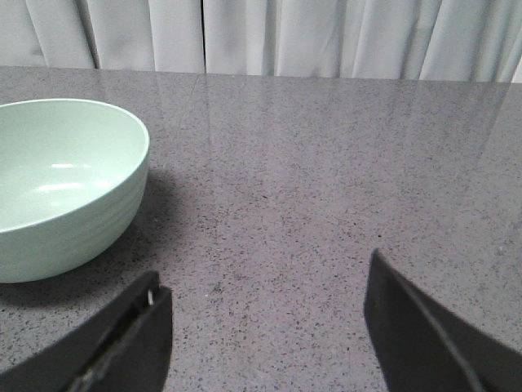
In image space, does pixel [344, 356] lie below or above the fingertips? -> below
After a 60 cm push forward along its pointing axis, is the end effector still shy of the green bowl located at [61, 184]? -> no
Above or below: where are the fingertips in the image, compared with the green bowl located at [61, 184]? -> below
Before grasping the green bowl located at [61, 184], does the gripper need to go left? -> yes
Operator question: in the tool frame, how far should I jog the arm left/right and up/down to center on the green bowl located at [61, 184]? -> left: 21.0 cm / down: 7.4 cm
